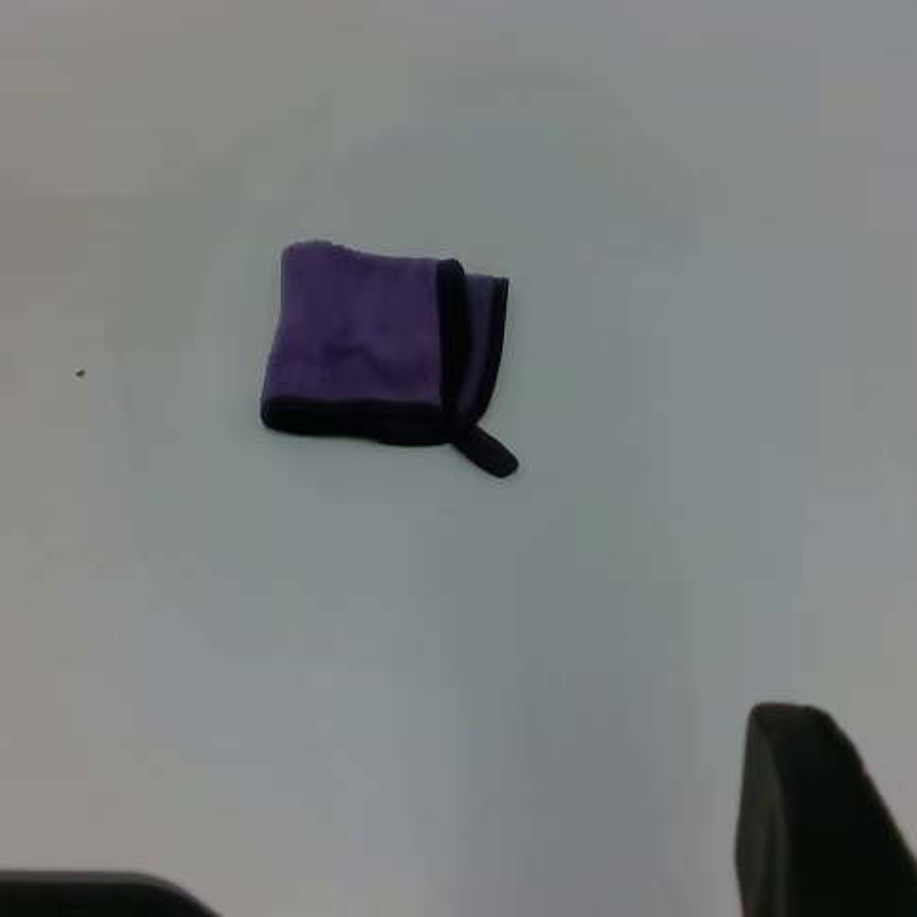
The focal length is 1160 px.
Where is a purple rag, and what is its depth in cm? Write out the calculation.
Location: (388, 342)
Edges: (275, 339), (497, 371)
Apparent span = sqrt((497 - 275)^2 + (371 - 339)^2) = 224 px
Real span ≈ 11.2 cm
Depth = focal length * real span / apparent span = 1160 * 11.2 / 224 = 58.0 cm
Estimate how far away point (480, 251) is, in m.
0.637
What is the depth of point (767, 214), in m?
0.656
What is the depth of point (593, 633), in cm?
51.6
